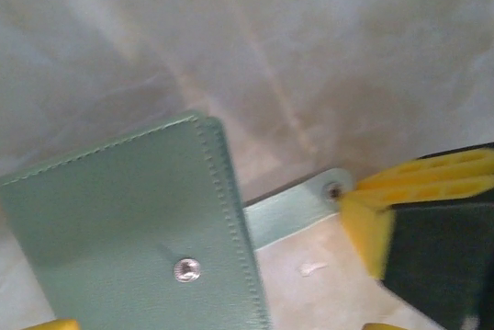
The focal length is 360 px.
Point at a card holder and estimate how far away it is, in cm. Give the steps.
Pixel: (131, 260)
Endpoints: (52, 308), (250, 239)
Apparent span = √((250 − 52)² + (308 − 239)²) = 210 px
True span ≈ 7.3 cm
Depth = focal length × true span / apparent span = 360 × 7.3 / 210 = 12.5 cm
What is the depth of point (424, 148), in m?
0.196
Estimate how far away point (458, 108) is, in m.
0.202
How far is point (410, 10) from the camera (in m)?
0.177
